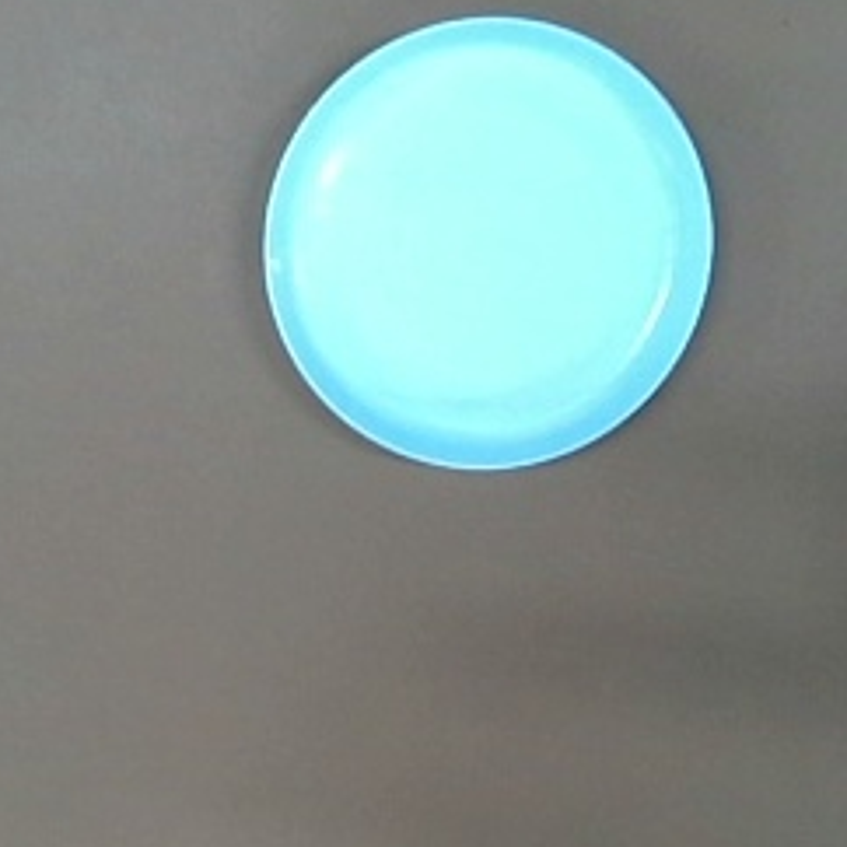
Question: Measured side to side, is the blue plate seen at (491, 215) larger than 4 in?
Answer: yes

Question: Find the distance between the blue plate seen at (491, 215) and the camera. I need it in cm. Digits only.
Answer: 57.5

